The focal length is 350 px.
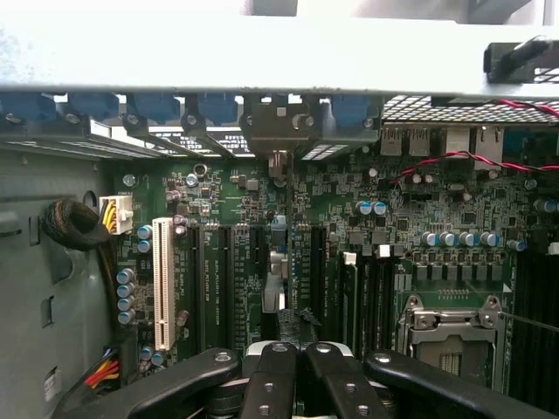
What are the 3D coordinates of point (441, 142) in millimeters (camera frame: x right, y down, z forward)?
(102, -44, 213)

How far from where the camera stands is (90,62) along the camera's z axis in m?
0.077

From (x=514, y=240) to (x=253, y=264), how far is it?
0.180m

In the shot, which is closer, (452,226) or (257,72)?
(257,72)

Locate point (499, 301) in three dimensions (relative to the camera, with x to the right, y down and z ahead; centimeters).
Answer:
(15.4, 6.2, 23.8)

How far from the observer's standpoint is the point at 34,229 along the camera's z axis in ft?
0.535

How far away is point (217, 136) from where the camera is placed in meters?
0.133

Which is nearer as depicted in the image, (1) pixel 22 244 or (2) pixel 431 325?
(1) pixel 22 244

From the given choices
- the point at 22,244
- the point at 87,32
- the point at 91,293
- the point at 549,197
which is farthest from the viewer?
the point at 549,197

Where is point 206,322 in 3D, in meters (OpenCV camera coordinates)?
(-0.049, 0.075, 0.235)

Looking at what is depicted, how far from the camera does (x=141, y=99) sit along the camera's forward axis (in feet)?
0.339

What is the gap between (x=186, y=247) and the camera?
231 millimetres

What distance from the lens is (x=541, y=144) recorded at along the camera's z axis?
226 millimetres

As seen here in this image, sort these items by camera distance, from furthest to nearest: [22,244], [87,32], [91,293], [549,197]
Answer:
[549,197]
[91,293]
[22,244]
[87,32]

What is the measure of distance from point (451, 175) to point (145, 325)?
231mm

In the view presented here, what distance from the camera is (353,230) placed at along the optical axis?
0.762ft

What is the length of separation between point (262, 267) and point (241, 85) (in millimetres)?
168

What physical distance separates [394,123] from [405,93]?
0.123 meters

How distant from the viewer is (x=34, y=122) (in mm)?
116

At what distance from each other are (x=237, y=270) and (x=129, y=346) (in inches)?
3.33

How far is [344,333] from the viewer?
0.231m

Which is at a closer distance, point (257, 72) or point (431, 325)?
point (257, 72)

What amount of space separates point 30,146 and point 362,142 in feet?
0.444
